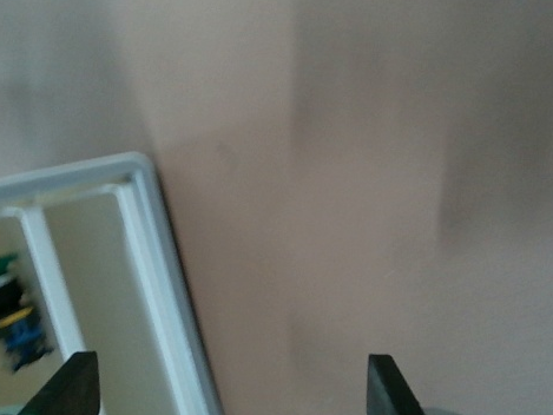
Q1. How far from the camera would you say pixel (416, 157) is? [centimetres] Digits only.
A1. 19.5

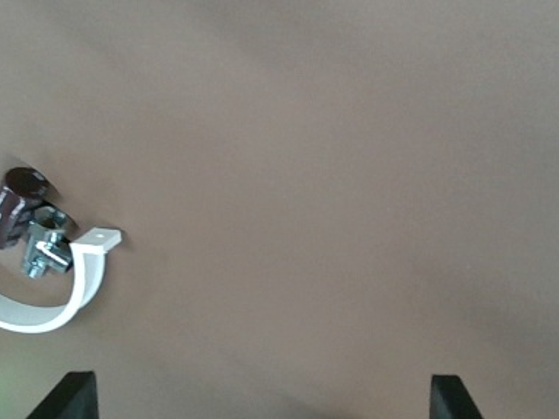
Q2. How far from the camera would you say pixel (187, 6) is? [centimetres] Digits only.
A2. 31.8

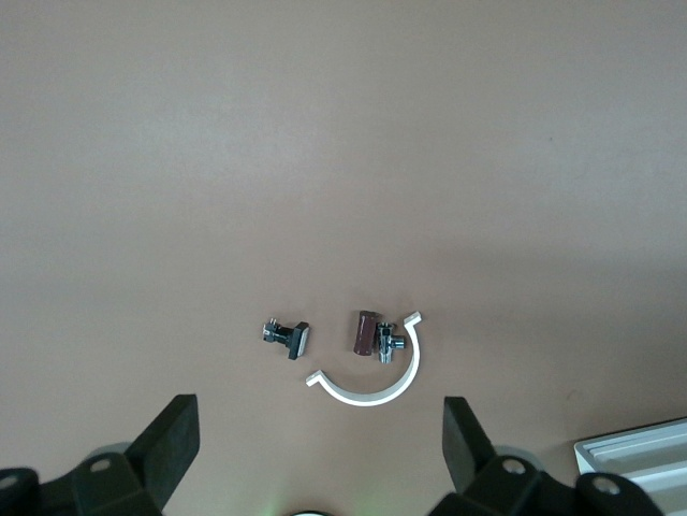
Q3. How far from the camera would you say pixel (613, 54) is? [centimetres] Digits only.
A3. 54.9

